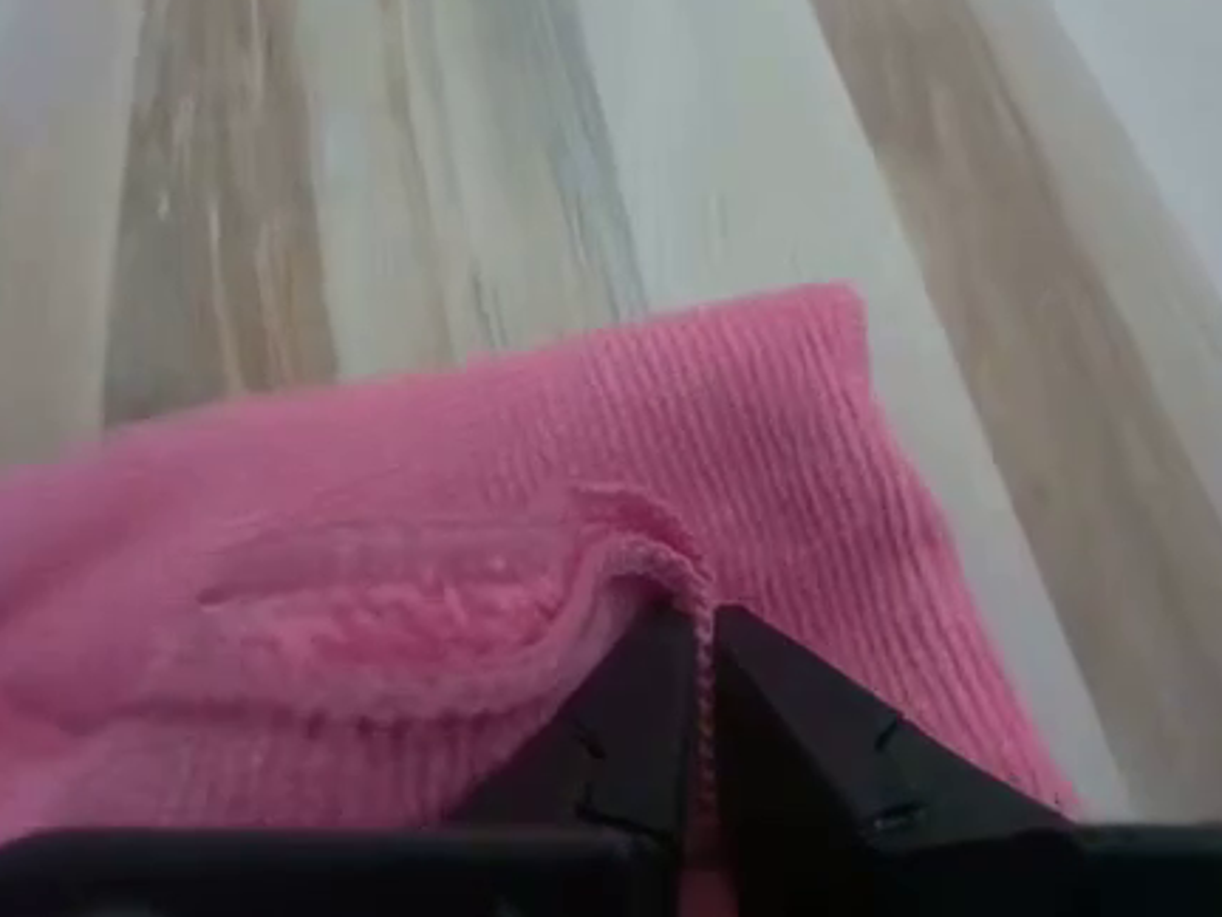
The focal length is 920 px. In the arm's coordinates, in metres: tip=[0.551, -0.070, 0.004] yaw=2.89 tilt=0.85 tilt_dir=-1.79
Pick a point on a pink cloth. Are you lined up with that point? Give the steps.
Pink cloth: at (241, 621)
Where the gripper would land if it went straight down: (692, 664)
Gap right in the picture ≈ -0.053 m
Gap up in the picture ≈ 0.001 m
Picture right, in the arm's axes = (cos(yaw), sin(yaw)) = (cos(2.89), sin(2.89)) = (-0.969, 0.249)
Picture up, in the arm's axes = (-sin(yaw), cos(yaw)) = (-0.249, -0.969)
Move = gap right × picture right + gap up × picture up = -0.053 × (-0.969, 0.249) + 0.001 × (-0.249, -0.969) = (0.051, -0.014) m
Target = tip + move = (0.551, -0.070) + (0.051, -0.014) = (0.602, -0.084) m
Length of the move = √(0.051² + (-0.014)²) = 0.053 m
Lined up (within 0.02 m)? 0.053 ≥ 0.02, so no
